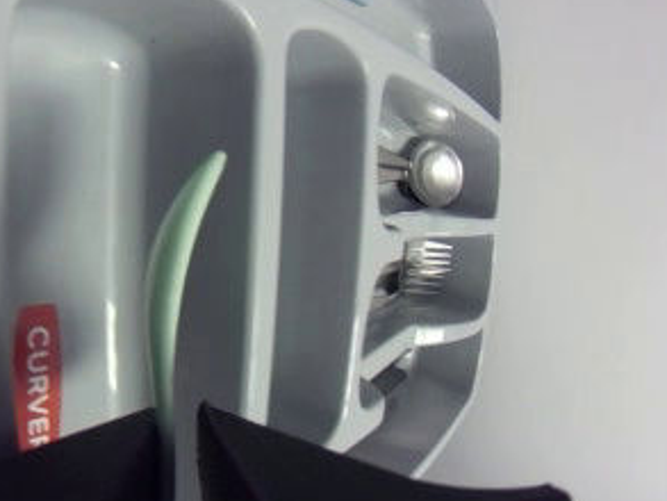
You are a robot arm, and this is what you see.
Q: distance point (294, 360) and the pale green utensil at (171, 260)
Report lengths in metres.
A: 0.089 m
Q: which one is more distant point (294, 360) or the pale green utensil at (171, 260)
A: Point (294, 360)
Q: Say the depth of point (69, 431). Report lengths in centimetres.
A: 11.2 cm
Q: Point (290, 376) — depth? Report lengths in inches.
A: 6.6 in
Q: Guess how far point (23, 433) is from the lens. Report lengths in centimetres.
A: 10.0 cm
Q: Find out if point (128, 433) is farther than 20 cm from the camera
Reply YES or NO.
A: NO
